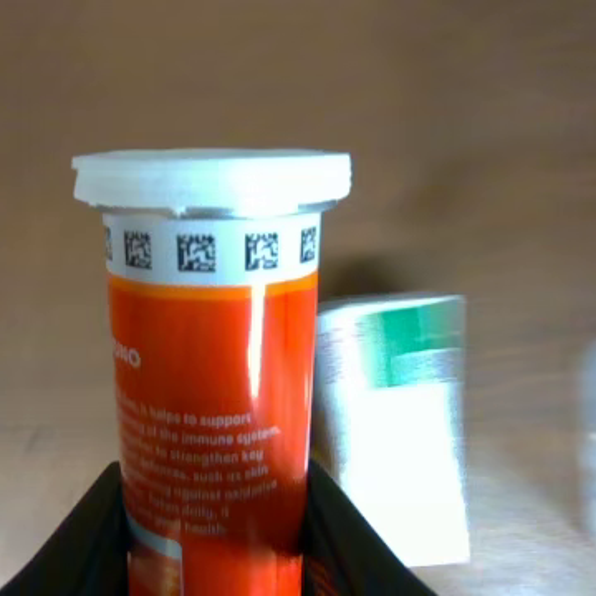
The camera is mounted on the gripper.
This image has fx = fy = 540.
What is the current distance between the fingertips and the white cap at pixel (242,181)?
5.9 centimeters.

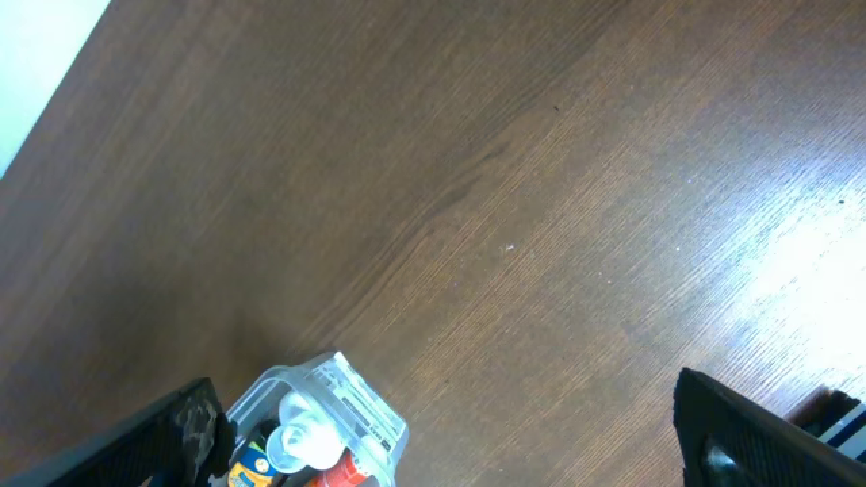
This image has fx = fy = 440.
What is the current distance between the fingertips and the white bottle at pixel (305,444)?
30.1 centimeters.

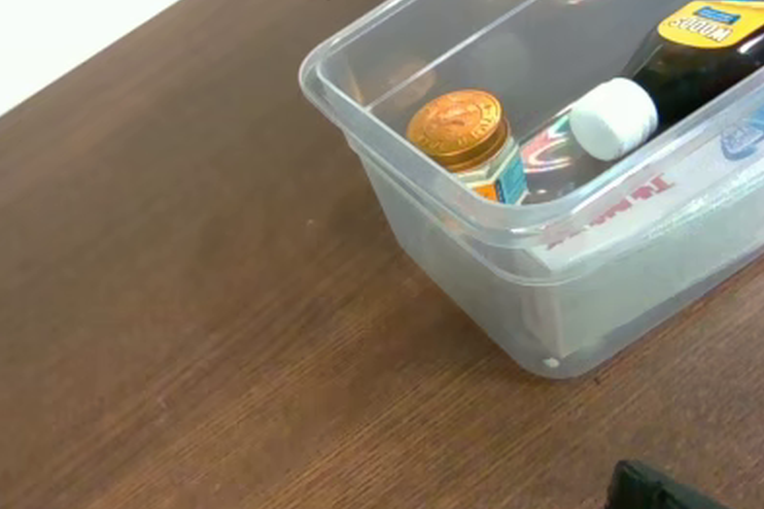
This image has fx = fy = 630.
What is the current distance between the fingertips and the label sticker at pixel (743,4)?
28.7 centimeters.

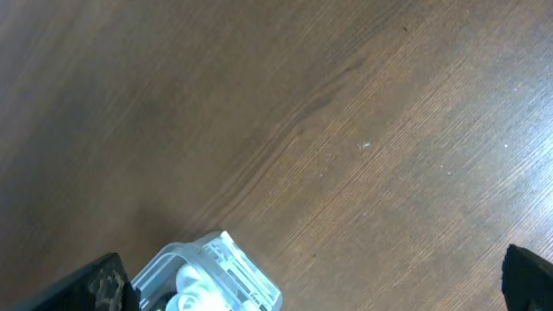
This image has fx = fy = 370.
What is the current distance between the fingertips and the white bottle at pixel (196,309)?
30.3 centimeters.

